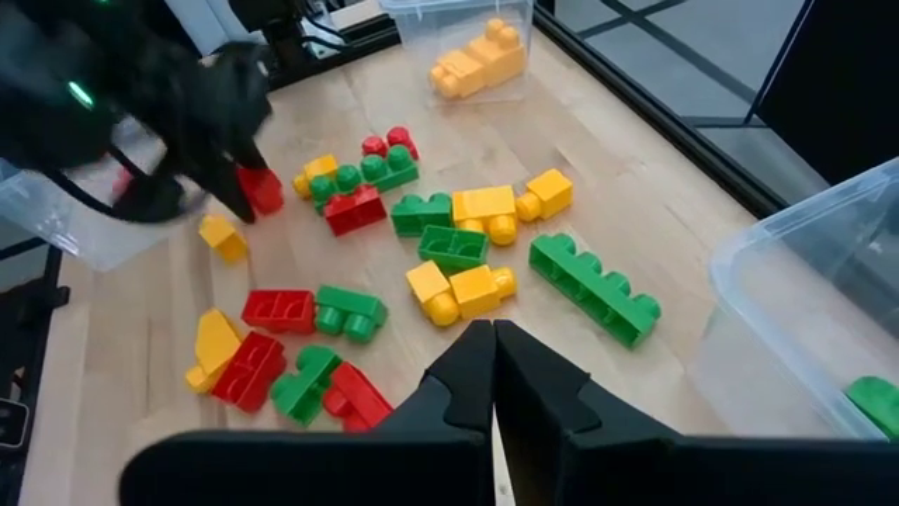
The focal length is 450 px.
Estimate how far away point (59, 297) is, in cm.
51.5
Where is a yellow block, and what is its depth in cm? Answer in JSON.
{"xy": [548, 197], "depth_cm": 45.9}
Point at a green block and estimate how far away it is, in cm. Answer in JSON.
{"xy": [625, 315], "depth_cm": 37.1}
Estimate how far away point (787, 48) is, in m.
1.425
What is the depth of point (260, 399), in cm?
39.7
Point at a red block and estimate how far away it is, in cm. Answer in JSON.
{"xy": [354, 401], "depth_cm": 36.6}
